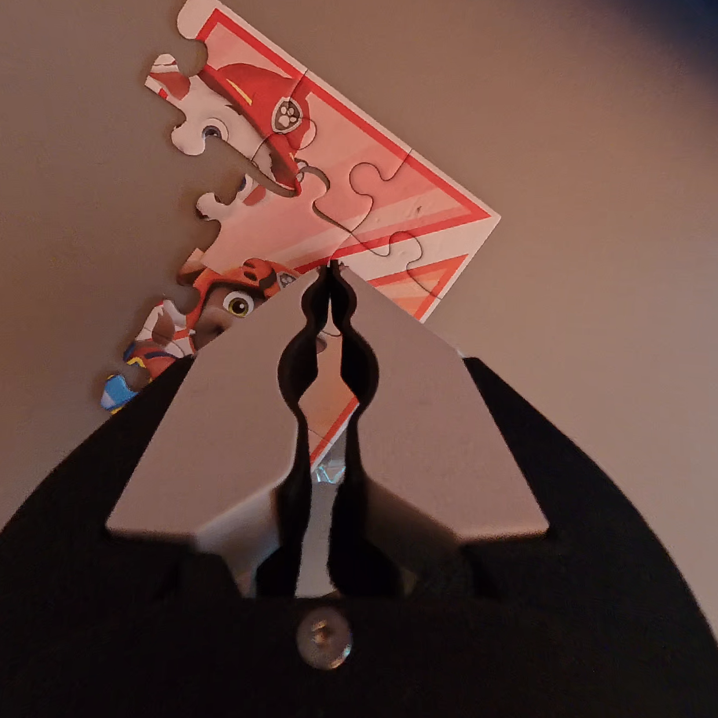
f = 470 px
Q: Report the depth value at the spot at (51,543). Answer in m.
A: approximately 0.062 metres
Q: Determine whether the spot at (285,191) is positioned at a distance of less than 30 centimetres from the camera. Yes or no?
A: yes
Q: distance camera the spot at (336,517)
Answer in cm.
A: approximately 18.2 centimetres
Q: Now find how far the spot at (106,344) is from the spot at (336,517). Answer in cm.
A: approximately 10.4 centimetres
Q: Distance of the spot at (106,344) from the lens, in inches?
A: approximately 6.1 inches
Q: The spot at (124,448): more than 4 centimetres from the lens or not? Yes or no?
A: yes
